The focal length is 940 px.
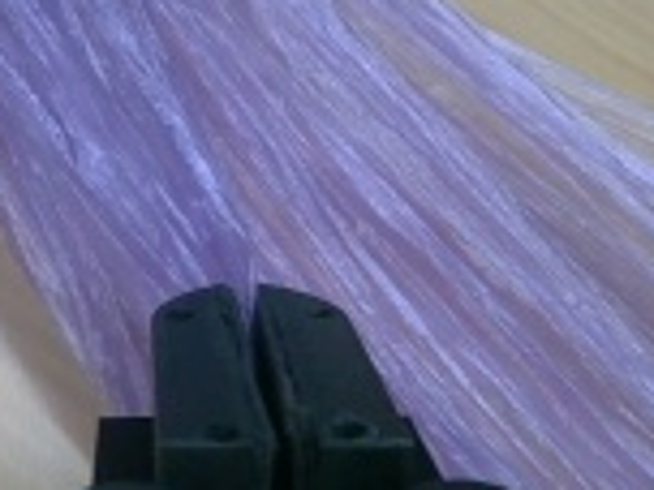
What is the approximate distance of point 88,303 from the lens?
112 mm

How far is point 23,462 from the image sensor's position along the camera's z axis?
11.5 cm

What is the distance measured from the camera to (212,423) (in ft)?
0.254

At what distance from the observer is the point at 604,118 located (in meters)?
0.181

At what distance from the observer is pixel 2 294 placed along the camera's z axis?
122 millimetres

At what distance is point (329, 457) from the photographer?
0.247ft

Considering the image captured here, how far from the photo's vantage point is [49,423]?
0.390 ft
